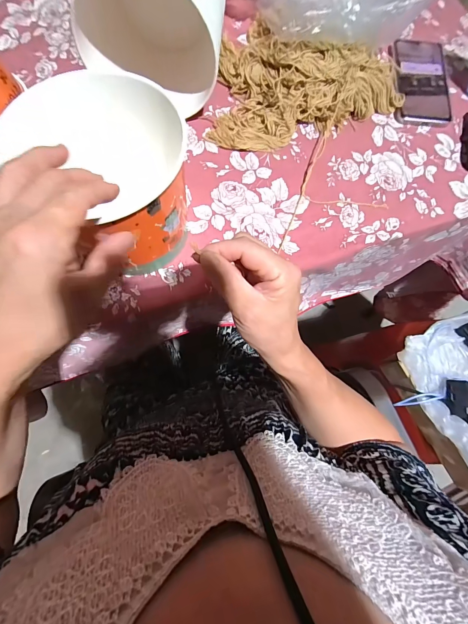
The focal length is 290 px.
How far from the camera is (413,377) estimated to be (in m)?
0.527

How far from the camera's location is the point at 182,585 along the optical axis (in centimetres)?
15.0

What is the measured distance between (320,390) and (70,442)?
1102mm

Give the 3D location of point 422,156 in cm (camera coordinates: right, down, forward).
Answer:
(26.9, -22.3, 41.8)

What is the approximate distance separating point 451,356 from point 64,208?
2.372 feet

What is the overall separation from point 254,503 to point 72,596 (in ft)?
0.361

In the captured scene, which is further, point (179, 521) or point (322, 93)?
point (322, 93)

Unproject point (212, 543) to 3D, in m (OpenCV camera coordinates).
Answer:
(-0.012, 0.135, 0.170)

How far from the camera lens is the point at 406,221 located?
386mm

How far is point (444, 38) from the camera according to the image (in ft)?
1.604

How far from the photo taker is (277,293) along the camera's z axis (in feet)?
0.760

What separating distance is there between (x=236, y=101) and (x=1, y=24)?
420 mm

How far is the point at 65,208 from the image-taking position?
0.554ft

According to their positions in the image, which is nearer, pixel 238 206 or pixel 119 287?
pixel 119 287

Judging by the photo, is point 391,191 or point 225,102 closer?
point 391,191

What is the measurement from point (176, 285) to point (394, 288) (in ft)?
2.333

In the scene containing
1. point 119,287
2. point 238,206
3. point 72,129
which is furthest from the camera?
point 238,206

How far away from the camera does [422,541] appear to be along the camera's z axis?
18.5 cm

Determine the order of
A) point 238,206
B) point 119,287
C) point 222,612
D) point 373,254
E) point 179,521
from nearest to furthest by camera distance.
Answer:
point 222,612, point 179,521, point 119,287, point 238,206, point 373,254

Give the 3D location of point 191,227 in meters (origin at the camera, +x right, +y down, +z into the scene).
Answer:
(-0.056, -0.110, 0.379)

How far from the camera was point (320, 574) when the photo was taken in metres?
0.161

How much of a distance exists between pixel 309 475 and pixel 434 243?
41.3cm

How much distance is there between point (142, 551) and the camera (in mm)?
164
